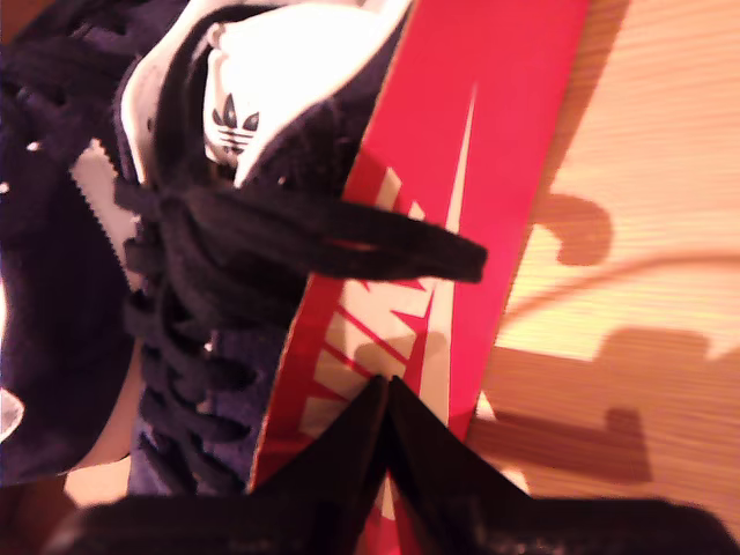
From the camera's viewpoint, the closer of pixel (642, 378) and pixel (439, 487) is pixel (439, 487).
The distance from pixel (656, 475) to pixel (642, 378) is 2.7cm.
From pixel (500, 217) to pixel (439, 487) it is 9.4cm.
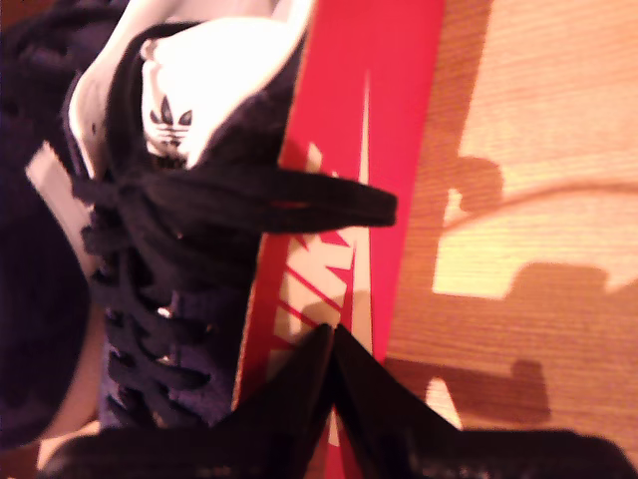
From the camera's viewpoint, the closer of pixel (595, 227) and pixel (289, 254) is pixel (289, 254).
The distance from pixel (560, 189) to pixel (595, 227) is 1.7cm.
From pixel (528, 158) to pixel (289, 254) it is 10.1cm.
